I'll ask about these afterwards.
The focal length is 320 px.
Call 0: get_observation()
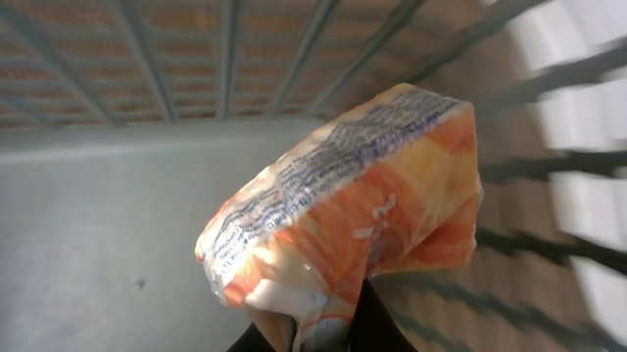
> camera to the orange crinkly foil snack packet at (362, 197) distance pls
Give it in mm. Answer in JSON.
{"estimate_mm": 76}
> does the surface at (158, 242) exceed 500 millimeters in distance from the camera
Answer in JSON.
{"estimate": false}
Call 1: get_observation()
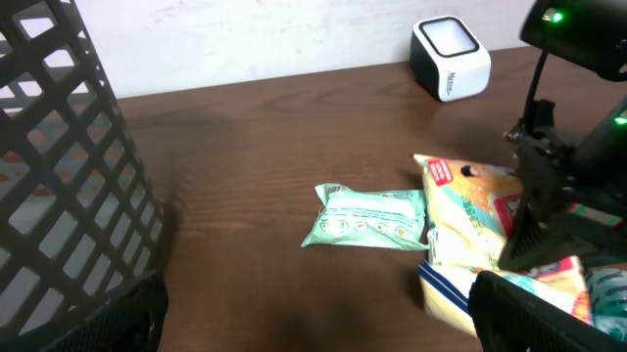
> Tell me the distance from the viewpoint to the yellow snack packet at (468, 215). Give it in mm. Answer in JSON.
{"estimate_mm": 278}
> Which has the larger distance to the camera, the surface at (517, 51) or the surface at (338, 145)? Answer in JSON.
{"estimate": "surface at (517, 51)"}
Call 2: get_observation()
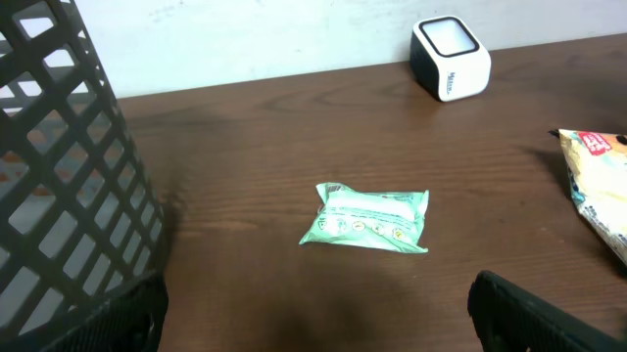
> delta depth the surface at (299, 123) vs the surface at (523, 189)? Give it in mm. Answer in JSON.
{"estimate_mm": 132}
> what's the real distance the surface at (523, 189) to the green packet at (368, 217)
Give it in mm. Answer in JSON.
{"estimate_mm": 185}
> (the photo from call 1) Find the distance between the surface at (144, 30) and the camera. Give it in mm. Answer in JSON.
{"estimate_mm": 524}
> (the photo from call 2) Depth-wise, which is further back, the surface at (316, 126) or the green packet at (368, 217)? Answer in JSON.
{"estimate": "surface at (316, 126)"}
